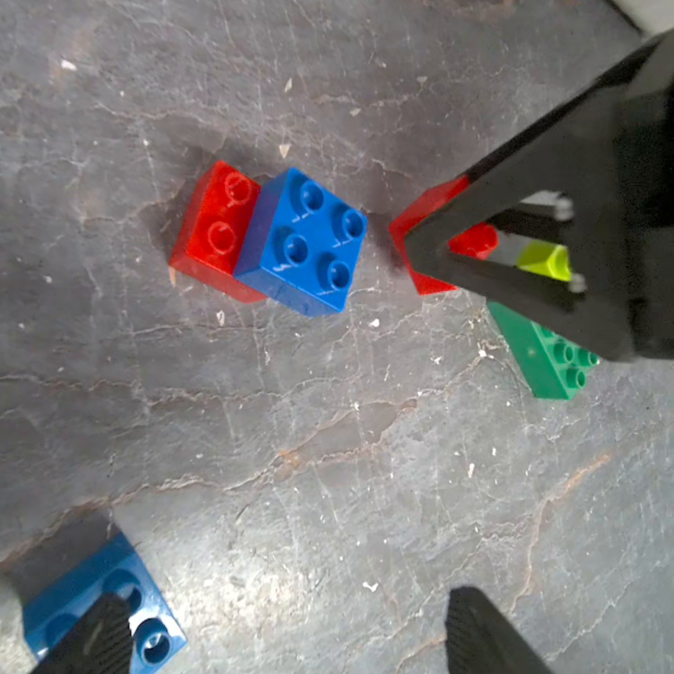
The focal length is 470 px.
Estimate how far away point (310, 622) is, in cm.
18.3
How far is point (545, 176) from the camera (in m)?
0.13
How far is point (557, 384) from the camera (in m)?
0.24
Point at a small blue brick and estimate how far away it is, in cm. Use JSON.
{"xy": [305, 236], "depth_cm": 14.0}
